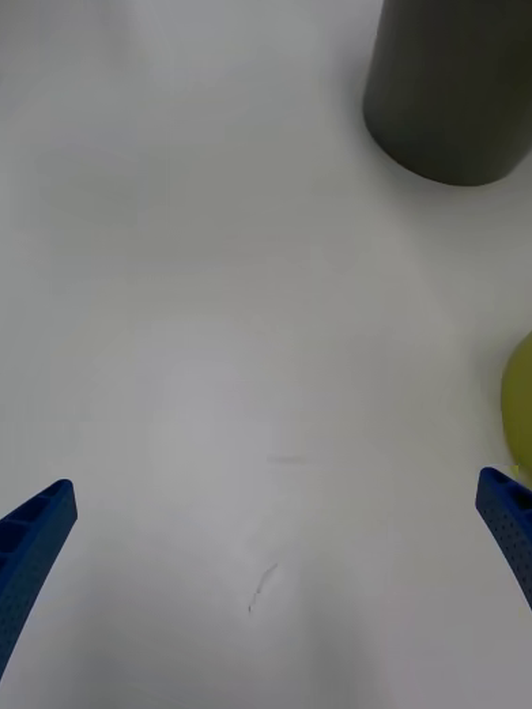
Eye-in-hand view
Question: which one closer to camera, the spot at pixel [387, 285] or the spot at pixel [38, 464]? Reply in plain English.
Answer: Weighing the spot at pixel [387, 285] against the spot at pixel [38, 464] for camera distance, the nearer is the spot at pixel [38, 464].

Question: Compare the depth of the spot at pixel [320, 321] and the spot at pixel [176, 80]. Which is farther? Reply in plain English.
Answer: In terms of distance to the camera, between the spot at pixel [320, 321] and the spot at pixel [176, 80] the larger belongs to the spot at pixel [176, 80].

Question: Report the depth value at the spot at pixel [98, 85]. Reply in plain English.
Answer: From the viewpoint of this photo, the spot at pixel [98, 85] is 43.2 cm away.

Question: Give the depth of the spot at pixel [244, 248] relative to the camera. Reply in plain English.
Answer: In this image, the depth of the spot at pixel [244, 248] is roughly 39.0 cm.

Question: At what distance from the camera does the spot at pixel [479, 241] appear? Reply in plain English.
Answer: The spot at pixel [479, 241] appears at a camera distance of 42.6 cm.

